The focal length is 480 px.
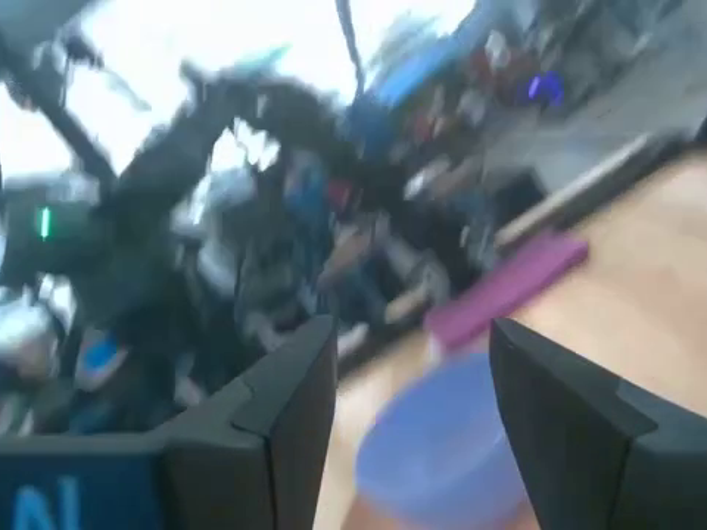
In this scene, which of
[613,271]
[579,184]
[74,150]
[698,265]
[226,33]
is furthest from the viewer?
[226,33]

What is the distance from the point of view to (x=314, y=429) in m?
0.08

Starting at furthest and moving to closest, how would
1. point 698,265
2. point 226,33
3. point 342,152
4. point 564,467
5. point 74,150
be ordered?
point 226,33 → point 74,150 → point 342,152 → point 698,265 → point 564,467

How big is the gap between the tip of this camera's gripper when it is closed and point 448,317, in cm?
57.3

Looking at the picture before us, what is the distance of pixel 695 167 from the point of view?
595 mm

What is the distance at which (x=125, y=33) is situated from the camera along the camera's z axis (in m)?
3.41

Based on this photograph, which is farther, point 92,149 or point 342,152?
point 92,149

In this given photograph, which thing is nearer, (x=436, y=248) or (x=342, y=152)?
(x=342, y=152)

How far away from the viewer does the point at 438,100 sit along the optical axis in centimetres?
390.8

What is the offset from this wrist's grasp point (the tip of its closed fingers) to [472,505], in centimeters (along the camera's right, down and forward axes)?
(5.5, 12.5, 17.1)

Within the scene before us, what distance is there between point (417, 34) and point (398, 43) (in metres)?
0.18

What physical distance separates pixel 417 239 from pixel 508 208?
64.21 inches

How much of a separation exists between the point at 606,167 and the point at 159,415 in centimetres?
73.4

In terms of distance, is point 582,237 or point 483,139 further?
point 483,139

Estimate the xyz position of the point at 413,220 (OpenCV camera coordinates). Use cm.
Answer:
(8.7, -6.5, 68.9)

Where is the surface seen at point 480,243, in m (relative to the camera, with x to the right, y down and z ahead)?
(0.195, -0.033, 0.723)

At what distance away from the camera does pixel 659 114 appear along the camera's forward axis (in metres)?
2.98

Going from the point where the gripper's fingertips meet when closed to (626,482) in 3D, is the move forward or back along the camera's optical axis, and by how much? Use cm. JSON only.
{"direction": "back", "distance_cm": 5.0}

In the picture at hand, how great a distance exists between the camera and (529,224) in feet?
2.48

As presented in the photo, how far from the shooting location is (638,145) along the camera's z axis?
731mm

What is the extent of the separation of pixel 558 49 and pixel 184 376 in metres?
4.39

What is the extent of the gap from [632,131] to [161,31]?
10.912ft

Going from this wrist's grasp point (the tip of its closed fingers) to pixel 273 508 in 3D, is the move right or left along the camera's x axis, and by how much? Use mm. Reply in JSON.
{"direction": "left", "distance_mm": 25}

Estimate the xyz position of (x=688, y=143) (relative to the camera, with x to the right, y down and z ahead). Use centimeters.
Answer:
(46.1, -16.7, 63.0)

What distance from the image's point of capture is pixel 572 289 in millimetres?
545

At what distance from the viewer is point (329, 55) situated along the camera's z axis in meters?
3.73

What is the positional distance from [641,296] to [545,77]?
405.8cm
